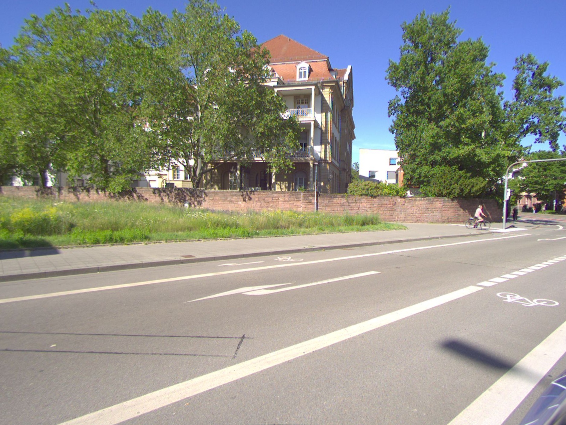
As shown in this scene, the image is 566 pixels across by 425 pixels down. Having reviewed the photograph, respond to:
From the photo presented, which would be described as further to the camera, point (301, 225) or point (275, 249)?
point (301, 225)

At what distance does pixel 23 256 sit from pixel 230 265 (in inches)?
199

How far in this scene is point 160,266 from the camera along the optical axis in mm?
8742

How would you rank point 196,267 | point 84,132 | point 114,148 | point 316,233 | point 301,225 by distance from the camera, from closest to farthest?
point 196,267 → point 316,233 → point 301,225 → point 114,148 → point 84,132

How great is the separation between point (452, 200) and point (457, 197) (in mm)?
687

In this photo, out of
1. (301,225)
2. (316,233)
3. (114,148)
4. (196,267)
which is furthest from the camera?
(114,148)

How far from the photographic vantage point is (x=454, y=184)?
31.7 m

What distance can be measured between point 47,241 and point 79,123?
28.0m

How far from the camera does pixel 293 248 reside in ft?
39.1

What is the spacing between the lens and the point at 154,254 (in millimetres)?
9621

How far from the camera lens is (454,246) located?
14.2 metres

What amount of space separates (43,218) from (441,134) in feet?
107

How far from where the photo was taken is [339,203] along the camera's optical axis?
30023 mm

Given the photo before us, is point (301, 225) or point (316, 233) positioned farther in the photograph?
point (301, 225)

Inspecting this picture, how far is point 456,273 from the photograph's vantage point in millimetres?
8279

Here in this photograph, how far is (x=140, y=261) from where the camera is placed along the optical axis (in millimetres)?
8641

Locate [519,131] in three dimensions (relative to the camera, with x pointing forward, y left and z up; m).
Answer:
(32.33, -21.77, 7.14)

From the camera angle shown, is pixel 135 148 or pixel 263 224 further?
pixel 135 148

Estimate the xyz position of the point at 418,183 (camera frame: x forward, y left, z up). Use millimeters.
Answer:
(55980, -21581, 4390)

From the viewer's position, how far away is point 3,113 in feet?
100

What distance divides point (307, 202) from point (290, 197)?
4.96 ft

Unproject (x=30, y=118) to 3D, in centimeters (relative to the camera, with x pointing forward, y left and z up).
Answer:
(3103, 2242, 809)

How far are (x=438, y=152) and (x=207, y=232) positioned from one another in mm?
27809
